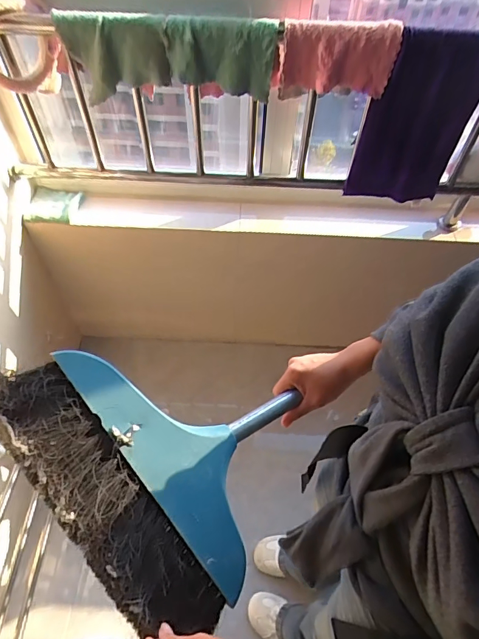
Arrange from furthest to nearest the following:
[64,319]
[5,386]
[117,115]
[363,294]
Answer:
[64,319], [363,294], [117,115], [5,386]

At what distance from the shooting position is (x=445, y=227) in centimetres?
115.6

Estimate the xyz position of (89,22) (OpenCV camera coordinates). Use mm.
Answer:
(-286, -565, 817)

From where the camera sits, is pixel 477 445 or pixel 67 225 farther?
pixel 67 225

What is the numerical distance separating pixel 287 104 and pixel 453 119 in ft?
1.16

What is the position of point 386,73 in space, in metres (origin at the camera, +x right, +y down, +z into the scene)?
(0.284, -0.473, 0.826)

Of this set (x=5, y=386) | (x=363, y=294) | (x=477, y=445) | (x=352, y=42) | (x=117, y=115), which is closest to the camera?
(x=477, y=445)

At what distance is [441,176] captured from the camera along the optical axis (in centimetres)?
103.0

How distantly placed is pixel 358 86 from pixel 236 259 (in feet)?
1.85

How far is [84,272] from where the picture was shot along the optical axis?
1342mm

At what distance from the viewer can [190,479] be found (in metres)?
0.47

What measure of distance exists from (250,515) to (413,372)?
139.4 centimetres

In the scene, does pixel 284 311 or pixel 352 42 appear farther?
pixel 284 311

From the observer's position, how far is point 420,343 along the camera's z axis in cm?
28.5

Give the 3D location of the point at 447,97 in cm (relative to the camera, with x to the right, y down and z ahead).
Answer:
(42.2, -45.1, 86.9)

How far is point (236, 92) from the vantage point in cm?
87.1

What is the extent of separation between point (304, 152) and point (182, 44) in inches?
14.22

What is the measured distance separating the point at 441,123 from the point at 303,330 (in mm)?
781

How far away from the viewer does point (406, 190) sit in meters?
1.05

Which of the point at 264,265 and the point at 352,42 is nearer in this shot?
the point at 352,42

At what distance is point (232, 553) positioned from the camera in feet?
1.49

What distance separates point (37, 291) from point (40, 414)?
1.06m

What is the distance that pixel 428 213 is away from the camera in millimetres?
1160
